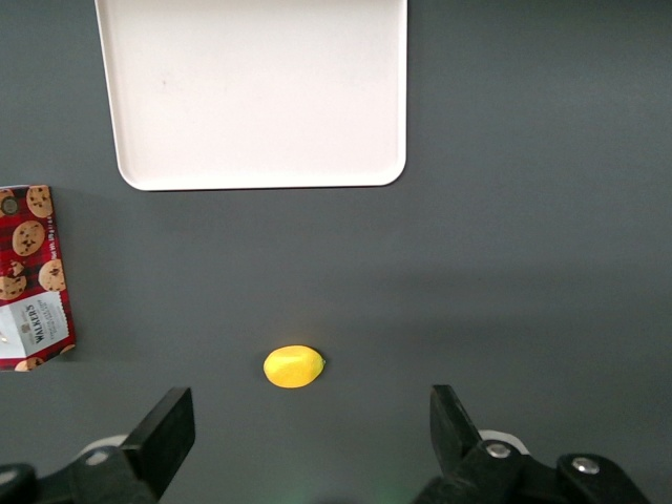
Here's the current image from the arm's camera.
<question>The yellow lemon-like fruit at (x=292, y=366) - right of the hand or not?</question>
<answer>nope</answer>
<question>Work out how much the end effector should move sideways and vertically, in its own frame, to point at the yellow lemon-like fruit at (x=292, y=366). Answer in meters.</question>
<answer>left: 0.050 m / down: 0.162 m</answer>
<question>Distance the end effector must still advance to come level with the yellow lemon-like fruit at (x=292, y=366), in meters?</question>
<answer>0.375 m</answer>
